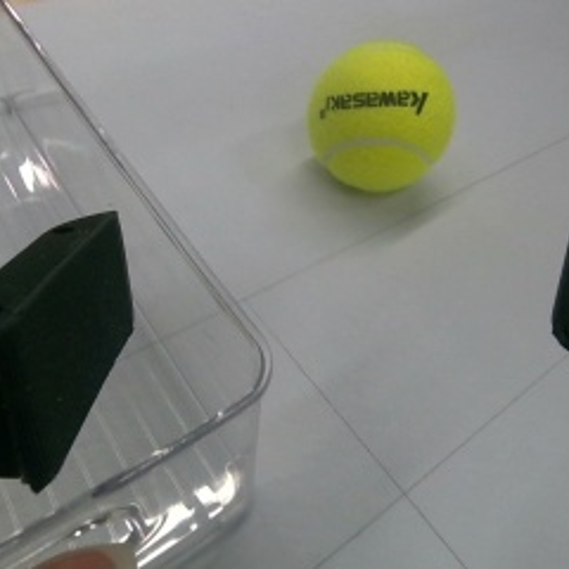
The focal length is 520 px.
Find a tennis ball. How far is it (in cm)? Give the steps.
Pixel: (382, 112)
Edge pixels: (327, 168), (433, 63)
Apparent size = sqrt((433 - 327)^2 + (168 - 63)^2) = 149 px
Real size: about 6.2 cm
Distance = focal length * real size / apparent size = 520 * 6.2 / 149 = 21.6 cm
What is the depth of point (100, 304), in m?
0.088
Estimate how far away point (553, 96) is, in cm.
34.3
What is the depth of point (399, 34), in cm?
37.7
